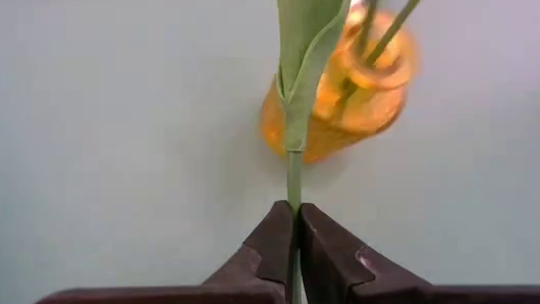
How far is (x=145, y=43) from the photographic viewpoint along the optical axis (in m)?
0.218

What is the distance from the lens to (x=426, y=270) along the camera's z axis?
0.239 metres

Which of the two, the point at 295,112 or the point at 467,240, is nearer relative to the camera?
the point at 295,112

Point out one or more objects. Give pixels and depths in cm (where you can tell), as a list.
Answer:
- bare green stem (292, 185)
- long folded leaf (304, 48): 9.4 cm

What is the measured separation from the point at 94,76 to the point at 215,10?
99mm

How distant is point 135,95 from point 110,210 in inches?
2.83

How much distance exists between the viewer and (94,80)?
0.648 ft

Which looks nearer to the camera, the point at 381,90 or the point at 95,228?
the point at 381,90

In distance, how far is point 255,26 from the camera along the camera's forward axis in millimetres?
251

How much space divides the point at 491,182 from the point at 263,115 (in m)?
0.212

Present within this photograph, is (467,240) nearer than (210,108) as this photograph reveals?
No

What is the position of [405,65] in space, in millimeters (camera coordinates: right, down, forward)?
(62, -40, 154)

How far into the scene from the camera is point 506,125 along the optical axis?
1.031 feet

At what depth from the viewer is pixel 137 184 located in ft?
0.617

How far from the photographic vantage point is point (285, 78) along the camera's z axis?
98mm

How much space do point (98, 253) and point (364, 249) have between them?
0.151m

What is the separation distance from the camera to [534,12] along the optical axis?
38.1 centimetres

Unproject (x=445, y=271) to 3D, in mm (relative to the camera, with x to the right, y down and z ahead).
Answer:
(131, 89, 244)
